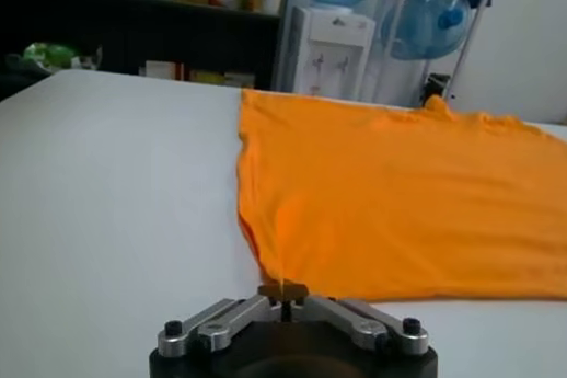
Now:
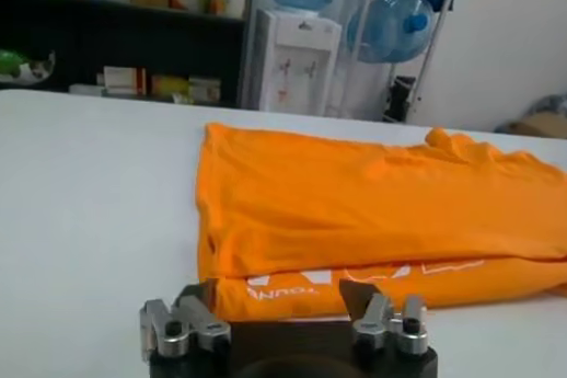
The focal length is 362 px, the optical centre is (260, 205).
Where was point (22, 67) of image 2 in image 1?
[73, 60]
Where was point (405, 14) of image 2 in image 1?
[440, 10]
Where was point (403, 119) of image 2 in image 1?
hidden
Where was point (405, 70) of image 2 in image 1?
[439, 69]
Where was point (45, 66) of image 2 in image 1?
[93, 59]
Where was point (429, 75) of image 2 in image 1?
[464, 73]
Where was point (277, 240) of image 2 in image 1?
[300, 191]
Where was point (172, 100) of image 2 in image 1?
hidden
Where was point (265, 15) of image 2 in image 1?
[300, 12]
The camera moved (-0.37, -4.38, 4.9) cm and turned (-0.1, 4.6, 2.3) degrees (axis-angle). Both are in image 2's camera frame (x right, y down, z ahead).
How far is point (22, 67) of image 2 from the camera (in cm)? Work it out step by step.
Same point in image 1: (73, 60)
Lens distortion: small
With the camera's turn undone = (73, 60) rotated by (0.1, -4.6, -2.3) degrees = (28, 61)
Parallax in x = 28 - 22 = 6 px, too small to triangulate
Estimated depth ~ 137.7 cm
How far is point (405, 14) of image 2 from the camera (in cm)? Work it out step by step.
Same point in image 1: (440, 10)
Lens distortion: small
With the camera's turn undone = (440, 10) rotated by (0.1, -4.6, -2.3) degrees = (398, 10)
Parallax in x = 398 - 405 = -7 px, too small to triangulate
Estimated depth ~ 137.3 cm
